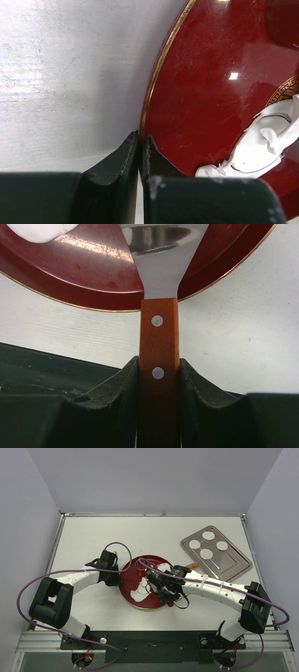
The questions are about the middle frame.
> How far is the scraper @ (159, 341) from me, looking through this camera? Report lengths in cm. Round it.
12 cm
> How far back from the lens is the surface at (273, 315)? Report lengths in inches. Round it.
9 in
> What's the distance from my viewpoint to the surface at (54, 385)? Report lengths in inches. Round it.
12 in
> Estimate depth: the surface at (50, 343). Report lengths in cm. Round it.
26 cm
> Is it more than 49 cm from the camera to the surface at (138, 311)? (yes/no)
no
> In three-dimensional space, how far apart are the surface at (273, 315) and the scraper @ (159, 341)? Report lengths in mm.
177 mm
